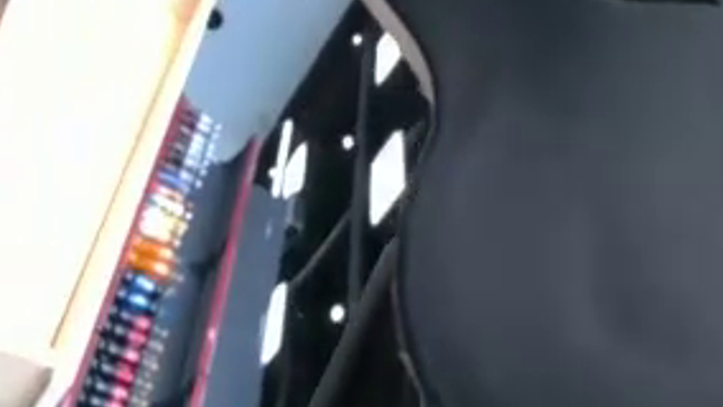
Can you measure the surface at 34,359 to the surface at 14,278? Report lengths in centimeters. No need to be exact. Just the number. 11
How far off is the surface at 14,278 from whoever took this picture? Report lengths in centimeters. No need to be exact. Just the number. 99
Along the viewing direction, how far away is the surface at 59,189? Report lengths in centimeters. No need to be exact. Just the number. 105
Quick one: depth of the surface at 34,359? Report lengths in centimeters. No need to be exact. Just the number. 93
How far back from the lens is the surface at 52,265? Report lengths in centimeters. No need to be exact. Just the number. 101
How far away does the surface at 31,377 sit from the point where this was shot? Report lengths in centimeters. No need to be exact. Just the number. 95
